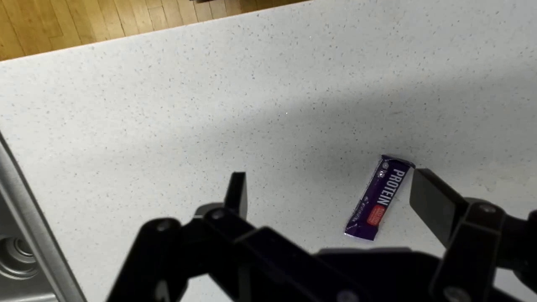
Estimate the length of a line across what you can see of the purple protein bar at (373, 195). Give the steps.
Actual span: about 3.9 cm
Edges: (365, 191), (389, 204)
Apparent span = sqrt((389 - 365)^2 + (204 - 191)^2) = 27 px
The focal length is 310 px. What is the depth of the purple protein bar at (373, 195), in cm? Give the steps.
Distance from the camera = focal length * actual span / apparent span = 310 * 3.9 / 27 = 44.8 cm
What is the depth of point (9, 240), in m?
0.576
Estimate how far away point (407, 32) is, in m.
0.383
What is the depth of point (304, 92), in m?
0.407
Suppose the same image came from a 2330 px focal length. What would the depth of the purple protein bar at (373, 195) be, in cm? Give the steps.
Distance from the camera = focal length * actual span / apparent span = 2330 * 3.9 / 27 = 336.6 cm
